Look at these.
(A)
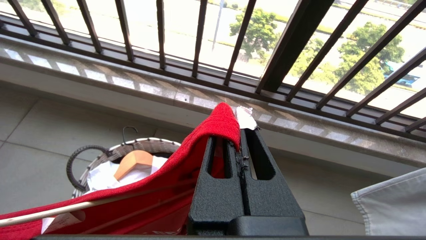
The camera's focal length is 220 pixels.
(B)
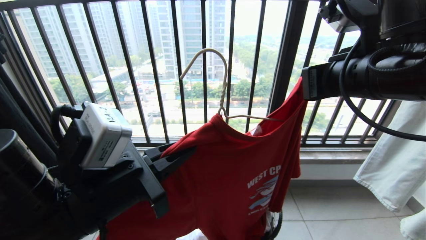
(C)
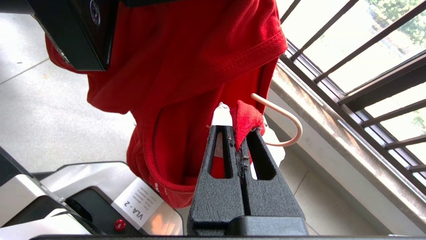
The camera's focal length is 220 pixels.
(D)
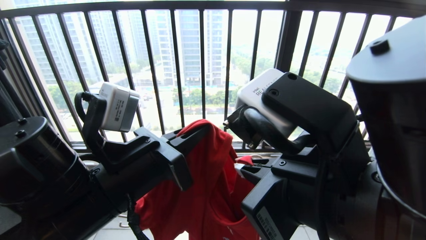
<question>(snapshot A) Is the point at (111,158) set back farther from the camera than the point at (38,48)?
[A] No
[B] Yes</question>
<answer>[A]</answer>
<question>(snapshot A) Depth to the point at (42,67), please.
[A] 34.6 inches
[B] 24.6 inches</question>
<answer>[A]</answer>
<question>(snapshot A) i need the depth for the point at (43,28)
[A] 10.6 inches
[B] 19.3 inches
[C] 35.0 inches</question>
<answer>[C]</answer>
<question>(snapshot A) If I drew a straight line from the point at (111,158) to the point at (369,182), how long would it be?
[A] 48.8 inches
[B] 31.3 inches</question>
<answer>[A]</answer>
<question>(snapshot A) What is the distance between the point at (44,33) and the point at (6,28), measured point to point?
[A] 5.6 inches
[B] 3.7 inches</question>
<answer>[A]</answer>
